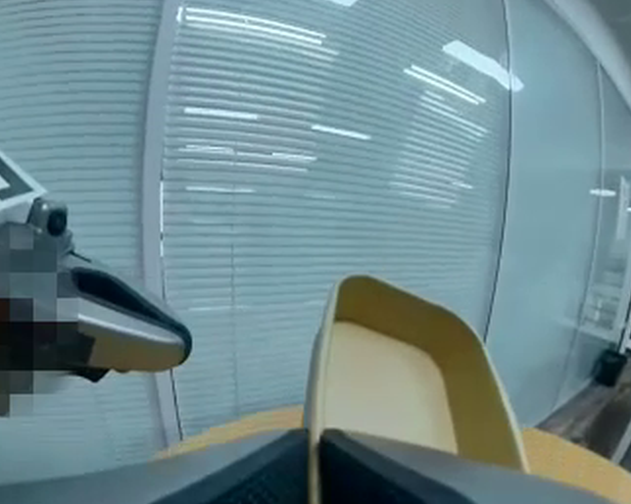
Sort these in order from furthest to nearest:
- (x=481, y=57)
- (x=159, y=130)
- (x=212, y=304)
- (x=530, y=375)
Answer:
1. (x=530, y=375)
2. (x=481, y=57)
3. (x=212, y=304)
4. (x=159, y=130)

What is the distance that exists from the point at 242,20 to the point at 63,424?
1000 millimetres

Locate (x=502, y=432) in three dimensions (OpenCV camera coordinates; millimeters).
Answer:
(109, 101, 136)

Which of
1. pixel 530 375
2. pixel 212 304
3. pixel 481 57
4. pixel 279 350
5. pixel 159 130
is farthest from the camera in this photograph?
pixel 530 375

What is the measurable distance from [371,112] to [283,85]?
23.6 centimetres

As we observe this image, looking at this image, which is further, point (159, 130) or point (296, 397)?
point (296, 397)

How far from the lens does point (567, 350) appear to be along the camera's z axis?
1567 mm

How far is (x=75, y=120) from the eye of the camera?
18.81 inches

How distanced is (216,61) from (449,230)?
2.583 feet

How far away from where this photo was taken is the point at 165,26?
51.3cm

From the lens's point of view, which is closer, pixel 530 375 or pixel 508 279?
pixel 508 279

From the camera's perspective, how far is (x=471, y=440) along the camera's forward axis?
140 mm

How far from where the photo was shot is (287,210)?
26.54 inches

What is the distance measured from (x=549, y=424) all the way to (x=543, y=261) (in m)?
1.405

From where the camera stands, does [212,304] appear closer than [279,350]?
Yes

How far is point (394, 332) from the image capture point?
0.188m

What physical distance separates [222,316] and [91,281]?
19.79 inches

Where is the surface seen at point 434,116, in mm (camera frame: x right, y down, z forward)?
(346, -401, 814)

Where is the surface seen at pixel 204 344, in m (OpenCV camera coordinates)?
(-0.254, 0.209, 0.632)

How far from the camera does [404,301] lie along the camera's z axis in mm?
183

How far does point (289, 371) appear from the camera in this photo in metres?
0.733

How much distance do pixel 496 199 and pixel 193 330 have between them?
105.8 centimetres

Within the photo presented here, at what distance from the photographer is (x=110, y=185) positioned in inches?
20.65
